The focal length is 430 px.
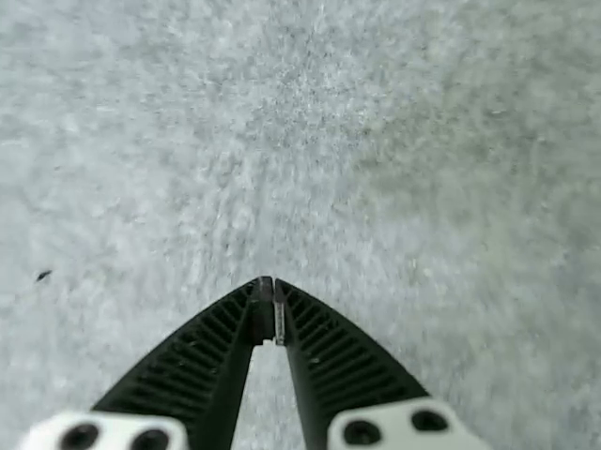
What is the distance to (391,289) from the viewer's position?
0.197 metres

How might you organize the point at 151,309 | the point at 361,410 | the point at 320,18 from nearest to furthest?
the point at 361,410, the point at 320,18, the point at 151,309

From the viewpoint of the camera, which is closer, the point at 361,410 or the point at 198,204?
the point at 361,410

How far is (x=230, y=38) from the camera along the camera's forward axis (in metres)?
0.168

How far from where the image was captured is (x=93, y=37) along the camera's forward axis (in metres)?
0.169

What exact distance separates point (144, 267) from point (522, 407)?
0.197 m

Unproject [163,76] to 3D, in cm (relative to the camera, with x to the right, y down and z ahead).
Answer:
(-5.1, -5.8, 17.2)

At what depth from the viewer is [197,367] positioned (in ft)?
0.294

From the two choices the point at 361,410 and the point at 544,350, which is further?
the point at 544,350

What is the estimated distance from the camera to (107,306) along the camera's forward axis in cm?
20.2

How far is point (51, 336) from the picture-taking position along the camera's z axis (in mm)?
207

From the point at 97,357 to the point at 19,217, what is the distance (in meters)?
0.076

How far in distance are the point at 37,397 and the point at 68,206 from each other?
0.105m

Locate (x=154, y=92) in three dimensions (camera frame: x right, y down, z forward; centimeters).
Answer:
(-5.5, -5.2, 17.4)

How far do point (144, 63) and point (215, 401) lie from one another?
0.454 ft

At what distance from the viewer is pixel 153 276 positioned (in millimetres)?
197

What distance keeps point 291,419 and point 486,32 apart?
19.8 centimetres

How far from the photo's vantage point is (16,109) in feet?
0.580

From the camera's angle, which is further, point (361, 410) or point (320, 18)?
point (320, 18)

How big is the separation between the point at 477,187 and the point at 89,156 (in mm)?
166

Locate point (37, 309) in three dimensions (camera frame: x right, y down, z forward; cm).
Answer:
(-12.0, 4.3, 20.3)

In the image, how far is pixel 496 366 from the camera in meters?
0.207

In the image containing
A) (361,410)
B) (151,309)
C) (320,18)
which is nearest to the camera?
(361,410)
